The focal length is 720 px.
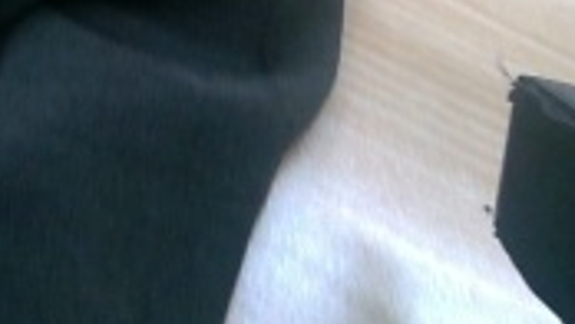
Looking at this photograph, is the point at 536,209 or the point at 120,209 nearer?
the point at 536,209

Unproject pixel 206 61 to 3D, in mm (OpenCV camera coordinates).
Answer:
(-17, -21, 150)

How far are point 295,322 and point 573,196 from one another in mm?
69

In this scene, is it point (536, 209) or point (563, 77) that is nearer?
point (536, 209)

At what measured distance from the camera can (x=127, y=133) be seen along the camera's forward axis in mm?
134

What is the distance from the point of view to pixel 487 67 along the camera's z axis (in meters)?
0.163

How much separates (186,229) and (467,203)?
58mm

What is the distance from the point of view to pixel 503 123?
0.522 feet

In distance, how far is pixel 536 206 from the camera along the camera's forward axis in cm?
9.1

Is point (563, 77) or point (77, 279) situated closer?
point (77, 279)

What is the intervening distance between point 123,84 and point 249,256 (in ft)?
0.134

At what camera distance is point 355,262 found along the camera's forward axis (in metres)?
0.146

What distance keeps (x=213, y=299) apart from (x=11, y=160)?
0.043m

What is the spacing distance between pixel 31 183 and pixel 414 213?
7.5 centimetres

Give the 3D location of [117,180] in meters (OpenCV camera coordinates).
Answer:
(-0.031, 0.003, 0.129)

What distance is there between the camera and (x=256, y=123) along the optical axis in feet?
0.464

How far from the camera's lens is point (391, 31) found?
0.164 m

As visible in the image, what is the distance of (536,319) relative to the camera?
14.7 cm

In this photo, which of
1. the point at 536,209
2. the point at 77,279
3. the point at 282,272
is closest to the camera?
the point at 536,209

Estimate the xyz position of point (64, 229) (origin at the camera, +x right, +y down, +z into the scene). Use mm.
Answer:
(-38, 12, 121)

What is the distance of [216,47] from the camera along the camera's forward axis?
15.1 cm

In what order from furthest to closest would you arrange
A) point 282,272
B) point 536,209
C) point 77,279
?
point 282,272, point 77,279, point 536,209

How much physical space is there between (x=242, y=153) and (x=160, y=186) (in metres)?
0.017
